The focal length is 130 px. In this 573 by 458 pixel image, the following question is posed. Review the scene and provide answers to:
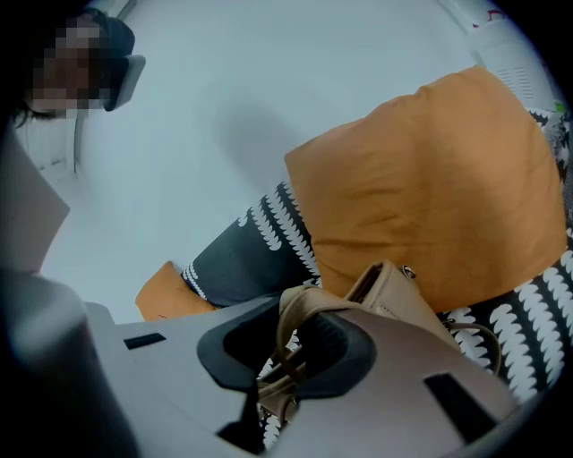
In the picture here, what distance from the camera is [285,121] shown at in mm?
373

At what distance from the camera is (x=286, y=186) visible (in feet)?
1.282

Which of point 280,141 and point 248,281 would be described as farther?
point 248,281

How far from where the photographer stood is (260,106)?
0.359 meters

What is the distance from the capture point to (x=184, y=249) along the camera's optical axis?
0.686 metres

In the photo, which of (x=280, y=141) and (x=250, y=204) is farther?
(x=250, y=204)

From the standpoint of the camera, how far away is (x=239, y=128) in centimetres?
39.9

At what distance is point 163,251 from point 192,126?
2.727ft

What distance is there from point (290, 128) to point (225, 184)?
0.320 m

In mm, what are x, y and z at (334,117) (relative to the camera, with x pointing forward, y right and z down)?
(345, 147, -353)

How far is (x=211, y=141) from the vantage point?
1.406ft

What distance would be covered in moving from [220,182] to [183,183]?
0.212 m

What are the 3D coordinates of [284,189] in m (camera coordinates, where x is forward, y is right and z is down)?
(0.394, -0.011, -0.119)

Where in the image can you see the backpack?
(406,305)

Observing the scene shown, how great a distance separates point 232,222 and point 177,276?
2.061ft

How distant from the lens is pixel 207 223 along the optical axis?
586 mm

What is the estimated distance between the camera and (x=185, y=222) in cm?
60.6

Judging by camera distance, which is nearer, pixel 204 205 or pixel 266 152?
pixel 266 152
